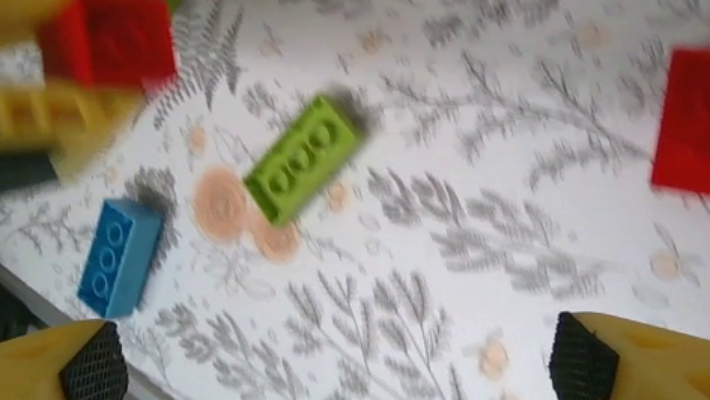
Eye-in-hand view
Would it be wrong to say the blue lego near [127, 229] is in the right half of the picture?
A. no
B. yes
B. yes

Filling the blank in 'the blue lego near [127, 229] is to the ___ of the lime green brick near [321, 139]', which word makes it false, right or left?
A. right
B. left
A. right

If the picture were flipped upside down, would the lime green brick near [321, 139] be below the blue lego near [127, 229]?
A. yes
B. no
A. yes

